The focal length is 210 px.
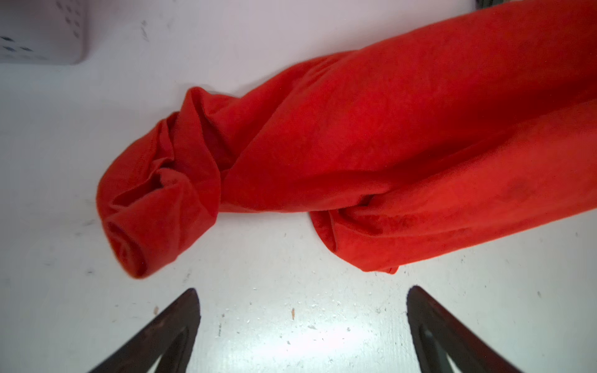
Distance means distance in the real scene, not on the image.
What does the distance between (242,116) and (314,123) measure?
7.3 centimetres

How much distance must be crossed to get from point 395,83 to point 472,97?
2.29 inches

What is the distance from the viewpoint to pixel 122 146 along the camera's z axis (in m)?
0.195

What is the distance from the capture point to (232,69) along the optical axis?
0.765 feet

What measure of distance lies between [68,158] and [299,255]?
22.6cm

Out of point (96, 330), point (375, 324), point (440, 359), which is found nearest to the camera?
point (440, 359)

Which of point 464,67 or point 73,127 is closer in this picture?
point 464,67

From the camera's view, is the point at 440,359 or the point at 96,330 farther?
the point at 96,330

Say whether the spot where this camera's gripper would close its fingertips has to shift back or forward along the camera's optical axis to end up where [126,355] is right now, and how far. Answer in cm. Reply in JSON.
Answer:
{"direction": "back", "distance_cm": 3.4}

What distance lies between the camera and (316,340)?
20.7cm

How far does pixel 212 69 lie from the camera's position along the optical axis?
22.8 centimetres

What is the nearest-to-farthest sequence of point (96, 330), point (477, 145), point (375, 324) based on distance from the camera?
point (477, 145) → point (96, 330) → point (375, 324)

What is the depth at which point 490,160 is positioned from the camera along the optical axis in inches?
5.54

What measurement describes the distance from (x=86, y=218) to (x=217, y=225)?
4.24 inches

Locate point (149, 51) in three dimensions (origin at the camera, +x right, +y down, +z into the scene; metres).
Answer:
(-0.155, -0.128, 0.215)

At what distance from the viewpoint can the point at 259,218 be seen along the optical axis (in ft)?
0.700

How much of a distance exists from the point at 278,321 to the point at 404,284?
14.6cm

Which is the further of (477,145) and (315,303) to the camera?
(315,303)

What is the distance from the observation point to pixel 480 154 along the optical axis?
0.470 ft

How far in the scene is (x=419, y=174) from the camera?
0.160 m

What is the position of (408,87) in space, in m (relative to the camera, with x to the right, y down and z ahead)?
(0.085, -0.070, 0.163)

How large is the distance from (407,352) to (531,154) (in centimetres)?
21.3

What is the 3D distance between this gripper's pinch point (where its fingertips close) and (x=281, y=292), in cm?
12.4

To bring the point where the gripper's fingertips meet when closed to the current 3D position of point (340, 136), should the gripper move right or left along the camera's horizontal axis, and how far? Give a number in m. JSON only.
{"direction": "right", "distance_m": 0.034}

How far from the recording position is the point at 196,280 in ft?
0.628

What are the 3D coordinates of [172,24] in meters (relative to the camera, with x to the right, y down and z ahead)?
(-0.138, -0.161, 0.225)

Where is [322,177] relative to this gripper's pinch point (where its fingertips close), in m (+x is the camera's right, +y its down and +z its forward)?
(0.019, -0.056, 0.077)
